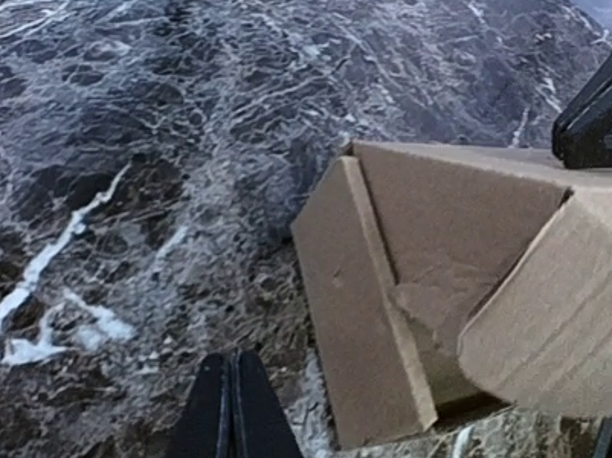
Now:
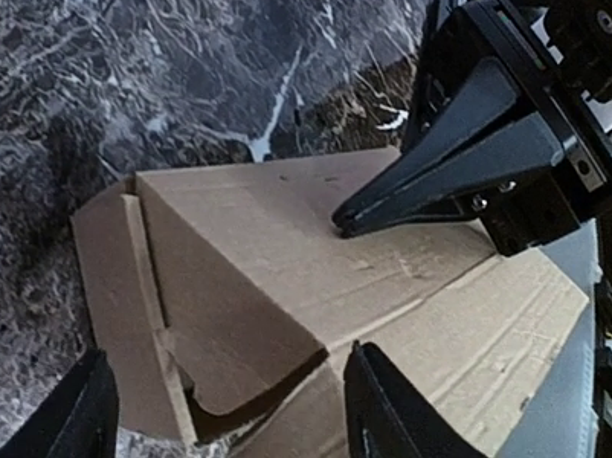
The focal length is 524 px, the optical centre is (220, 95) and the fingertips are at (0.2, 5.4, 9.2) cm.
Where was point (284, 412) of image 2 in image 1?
[528, 262]
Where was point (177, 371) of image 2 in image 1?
[413, 336]
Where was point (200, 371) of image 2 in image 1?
[439, 315]
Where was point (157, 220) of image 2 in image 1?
[378, 172]
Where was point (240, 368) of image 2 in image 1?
[482, 286]
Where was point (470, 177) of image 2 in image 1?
out of view
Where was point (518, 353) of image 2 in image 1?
out of view
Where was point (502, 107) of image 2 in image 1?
out of view
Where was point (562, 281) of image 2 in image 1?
out of view
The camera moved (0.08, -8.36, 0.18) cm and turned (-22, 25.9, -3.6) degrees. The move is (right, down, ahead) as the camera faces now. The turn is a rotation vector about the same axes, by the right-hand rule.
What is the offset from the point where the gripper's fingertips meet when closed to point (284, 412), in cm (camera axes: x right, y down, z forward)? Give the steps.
Same point in image 1: (528, 262)
Lens distortion: large, but it mostly cancels out here
With the camera's turn undone = (528, 262) rotated by (22, -25.9, 3.6) degrees = (250, 53)
Shift in y = 53 - 412 = -359 px
Pixels from centre = 53 - 95 = -42 px
Depth = (focal length * move down - pixels from centre * move ahead) / shift = (524 * (-8.36) - (-42) * 0.18) / (-359) = (-4380.64 - (-7.56)) / (-359) = -4373.08 / (-359) = 12.2 cm
Right of the camera ~ 1.7 cm
Down from the camera ~ 8.5 cm
From the fingertips = (right, down, depth) - fingertips = (1.7, 8.5, 12.2) - (0.2, 5.4, 9.2) = (1.5, 3.1, 3.0) cm
If I closed now, would that point be between the fingertips? no
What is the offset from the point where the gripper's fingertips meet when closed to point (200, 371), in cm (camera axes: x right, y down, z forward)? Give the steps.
Same point in image 1: (439, 315)
Lens distortion: large, but it mostly cancels out here
With the camera's turn undone = (439, 315) rotated by (22, -25.9, 3.6) degrees = (175, 96)
Shift in y = 96 - 371 = -275 px
Pixels from centre = 96 - 95 = 1 px
Depth = (focal length * move down - pixels from centre * move ahead) / shift = (524 * (-8.36) - 1 * 0.18) / (-275) = (-4380.64 - 0.18) / (-275) = -4380.82 / (-275) = 15.9 cm
Right of the camera ~ -0.7 cm
Down from the camera ~ 9.3 cm
From the fingertips = (right, down, depth) - fingertips = (-0.7, 9.3, 15.9) - (0.2, 5.4, 9.2) = (-0.9, 3.9, 6.7) cm
If I closed now, would that point be between the fingertips? no
